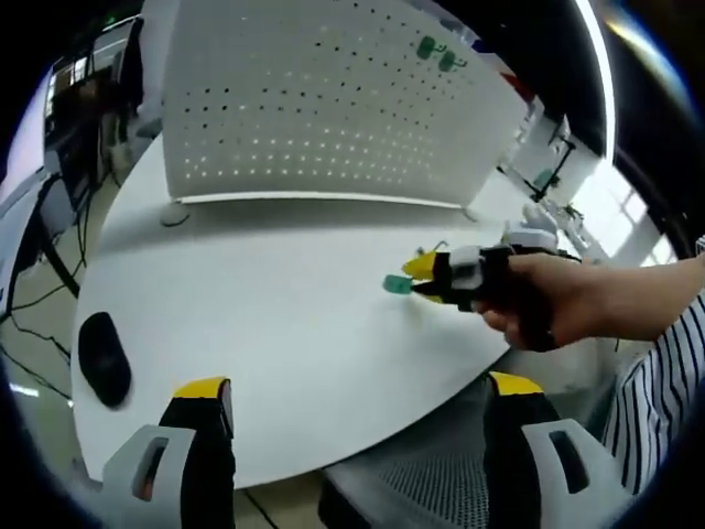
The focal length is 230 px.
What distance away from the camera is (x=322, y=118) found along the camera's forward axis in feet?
0.939

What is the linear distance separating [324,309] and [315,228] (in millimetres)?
139

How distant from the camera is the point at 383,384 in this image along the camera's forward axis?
0.226 m

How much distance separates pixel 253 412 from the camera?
167 millimetres

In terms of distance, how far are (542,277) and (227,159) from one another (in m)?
0.409

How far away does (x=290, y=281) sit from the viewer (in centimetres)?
27.3

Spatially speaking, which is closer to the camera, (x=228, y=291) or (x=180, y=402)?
(x=180, y=402)

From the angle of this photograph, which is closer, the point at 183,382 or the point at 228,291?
the point at 183,382

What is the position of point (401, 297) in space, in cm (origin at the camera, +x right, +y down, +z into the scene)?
(6.2, 3.7, 31.6)

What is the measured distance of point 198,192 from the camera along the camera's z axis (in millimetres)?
290

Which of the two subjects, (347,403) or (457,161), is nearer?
(347,403)

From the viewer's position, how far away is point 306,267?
0.970 feet

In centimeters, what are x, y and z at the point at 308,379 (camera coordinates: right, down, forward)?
(-4.6, 10.6, 20.6)

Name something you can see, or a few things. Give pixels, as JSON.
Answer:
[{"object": "dark computer mouse", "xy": [102, 358]}]

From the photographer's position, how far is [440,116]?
344 millimetres

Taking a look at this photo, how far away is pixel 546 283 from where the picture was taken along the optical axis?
16.1 centimetres

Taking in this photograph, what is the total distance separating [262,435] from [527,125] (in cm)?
538.0

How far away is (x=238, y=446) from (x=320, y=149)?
39.2cm
